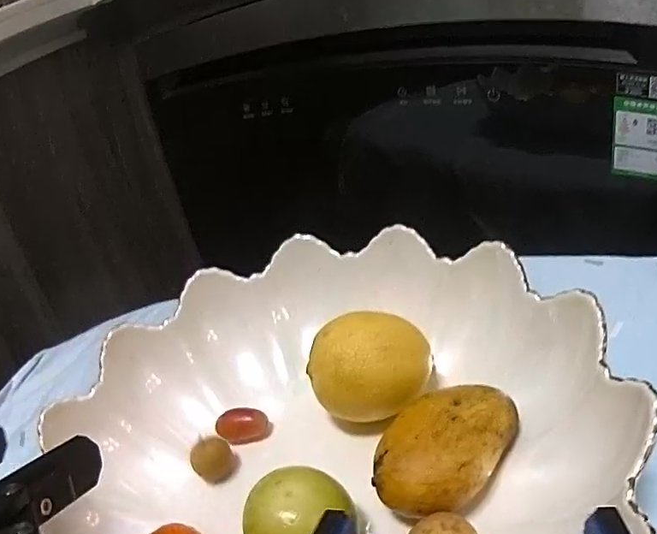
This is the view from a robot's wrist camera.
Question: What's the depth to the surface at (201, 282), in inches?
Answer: 12.3 inches

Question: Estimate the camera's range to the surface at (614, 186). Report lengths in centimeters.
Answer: 37.6 centimeters

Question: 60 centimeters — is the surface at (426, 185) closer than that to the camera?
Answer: Yes

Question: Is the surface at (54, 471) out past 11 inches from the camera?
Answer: No

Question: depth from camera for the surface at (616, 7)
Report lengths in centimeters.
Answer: 30.5 centimeters

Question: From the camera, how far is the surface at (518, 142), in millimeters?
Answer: 409 millimeters

